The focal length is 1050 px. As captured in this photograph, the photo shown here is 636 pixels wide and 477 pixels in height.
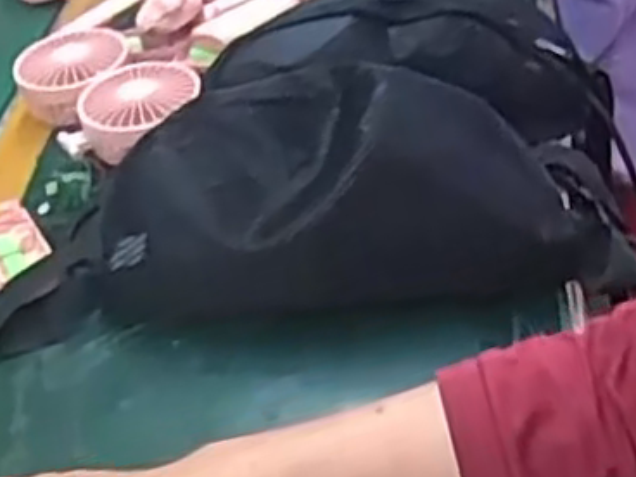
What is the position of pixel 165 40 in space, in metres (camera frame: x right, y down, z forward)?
(-0.119, -0.154, 0.823)

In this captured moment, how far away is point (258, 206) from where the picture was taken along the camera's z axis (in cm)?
58.7

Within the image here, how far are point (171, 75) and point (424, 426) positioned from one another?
38.7cm

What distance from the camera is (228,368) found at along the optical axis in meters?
0.600

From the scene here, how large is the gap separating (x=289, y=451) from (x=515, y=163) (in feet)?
0.785

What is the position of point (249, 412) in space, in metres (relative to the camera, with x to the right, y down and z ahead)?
(-0.039, 0.098, 0.599)

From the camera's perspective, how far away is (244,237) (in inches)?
22.81

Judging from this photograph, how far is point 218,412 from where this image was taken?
59.6cm

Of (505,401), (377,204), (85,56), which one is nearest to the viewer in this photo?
(505,401)

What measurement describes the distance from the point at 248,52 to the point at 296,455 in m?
0.325

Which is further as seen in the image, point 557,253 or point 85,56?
point 85,56

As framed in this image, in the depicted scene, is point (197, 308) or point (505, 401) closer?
point (505, 401)

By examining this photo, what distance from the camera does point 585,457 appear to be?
1.444ft

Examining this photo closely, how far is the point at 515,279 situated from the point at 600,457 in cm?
18.9

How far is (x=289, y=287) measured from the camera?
0.607m

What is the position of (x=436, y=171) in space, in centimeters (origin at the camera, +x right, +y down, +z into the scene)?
(6.6, -3.7, 58.9)

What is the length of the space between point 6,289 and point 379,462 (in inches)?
11.60

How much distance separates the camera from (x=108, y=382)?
0.605 meters

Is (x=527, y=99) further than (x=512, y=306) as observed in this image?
Yes

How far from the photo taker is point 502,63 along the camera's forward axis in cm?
71.2

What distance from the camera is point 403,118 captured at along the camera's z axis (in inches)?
23.13

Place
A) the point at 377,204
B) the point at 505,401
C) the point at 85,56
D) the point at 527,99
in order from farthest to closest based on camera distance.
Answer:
the point at 85,56 > the point at 527,99 > the point at 377,204 > the point at 505,401

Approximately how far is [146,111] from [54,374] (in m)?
0.196
